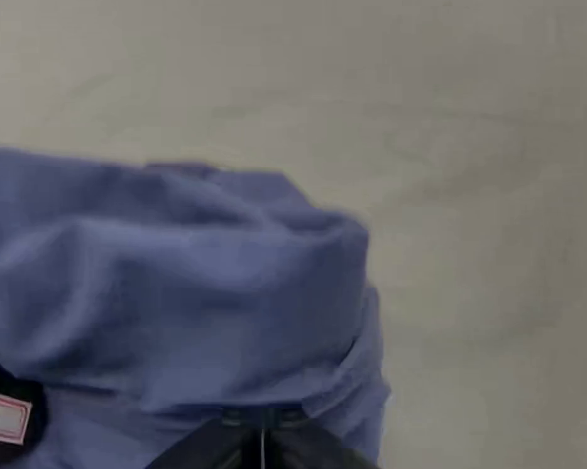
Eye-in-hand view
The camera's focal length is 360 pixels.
| distance camera to pixel 511,317 | 16.3 centimetres |
| distance camera to pixel 447,96 | 23.0 centimetres |
| distance camera to pixel 553,151 | 20.3 centimetres |
| distance camera to pixel 559,370 | 14.7 centimetres |
